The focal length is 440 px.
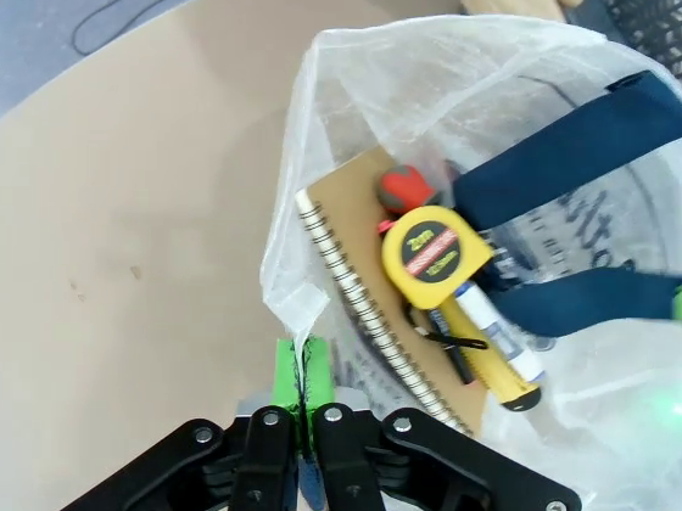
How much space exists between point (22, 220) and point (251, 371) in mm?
237

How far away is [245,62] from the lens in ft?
1.09

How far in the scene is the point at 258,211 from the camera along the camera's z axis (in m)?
0.34

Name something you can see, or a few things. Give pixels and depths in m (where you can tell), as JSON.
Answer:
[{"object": "spiral notebook", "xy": [355, 258], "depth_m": 0.244}, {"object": "shopping bag", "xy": [301, 263]}, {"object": "basket", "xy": [659, 7], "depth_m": 0.326}, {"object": "white marker", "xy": [497, 337], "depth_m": 0.269}]

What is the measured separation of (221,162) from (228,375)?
0.17 meters

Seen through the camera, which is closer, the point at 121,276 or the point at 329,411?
the point at 329,411

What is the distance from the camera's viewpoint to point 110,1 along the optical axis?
1103 millimetres

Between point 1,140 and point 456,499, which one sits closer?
point 456,499

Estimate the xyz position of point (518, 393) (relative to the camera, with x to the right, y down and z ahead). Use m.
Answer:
(0.126, 0.097, 0.285)

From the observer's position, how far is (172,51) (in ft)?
1.06

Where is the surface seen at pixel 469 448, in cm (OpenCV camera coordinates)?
(3.0, 4.5, 9.4)

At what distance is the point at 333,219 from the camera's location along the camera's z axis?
0.784ft

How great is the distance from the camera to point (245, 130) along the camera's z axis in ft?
1.10

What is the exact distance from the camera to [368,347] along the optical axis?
0.820 ft

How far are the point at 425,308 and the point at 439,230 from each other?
4.6cm

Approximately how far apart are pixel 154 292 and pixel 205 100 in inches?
6.32

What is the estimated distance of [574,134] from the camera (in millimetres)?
178

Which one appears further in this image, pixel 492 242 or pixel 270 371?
pixel 270 371
